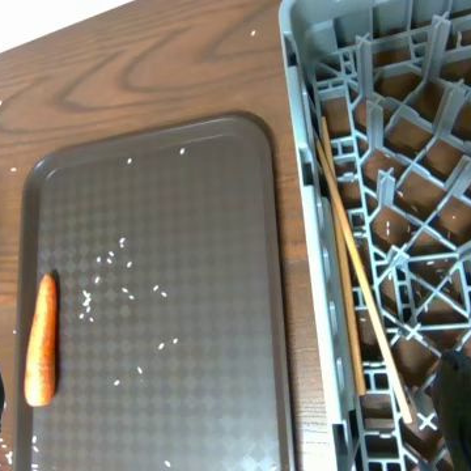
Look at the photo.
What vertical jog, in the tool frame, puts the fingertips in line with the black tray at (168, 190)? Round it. Go 7 cm down.
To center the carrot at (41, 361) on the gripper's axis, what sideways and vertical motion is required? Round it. Move the gripper 19 cm left and 24 cm down.
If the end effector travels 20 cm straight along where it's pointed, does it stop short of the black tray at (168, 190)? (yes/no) Yes.
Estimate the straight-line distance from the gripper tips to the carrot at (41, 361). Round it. Distance is 41 cm.
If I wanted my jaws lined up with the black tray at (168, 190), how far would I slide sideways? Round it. Approximately 6 cm left.
